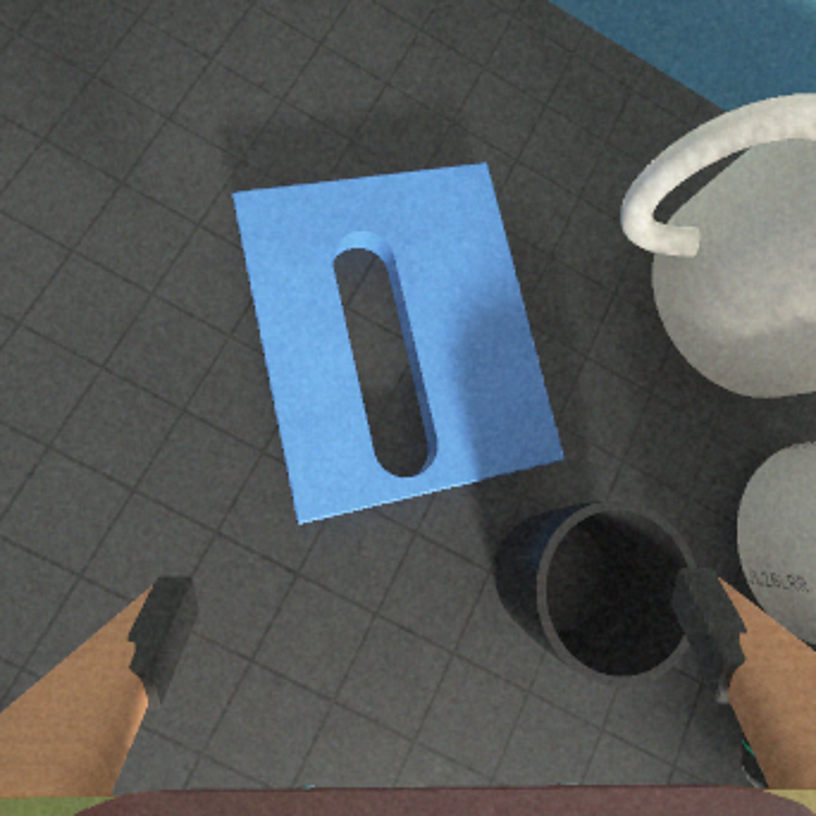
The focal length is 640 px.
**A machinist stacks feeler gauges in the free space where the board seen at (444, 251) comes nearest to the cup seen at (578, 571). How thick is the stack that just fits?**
1.5cm

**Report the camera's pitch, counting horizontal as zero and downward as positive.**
77 deg

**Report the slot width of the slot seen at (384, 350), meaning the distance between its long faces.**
2.1cm

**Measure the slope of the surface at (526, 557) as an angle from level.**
86 deg

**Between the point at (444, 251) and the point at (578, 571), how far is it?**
11.9cm

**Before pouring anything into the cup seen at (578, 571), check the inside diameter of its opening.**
4.4cm

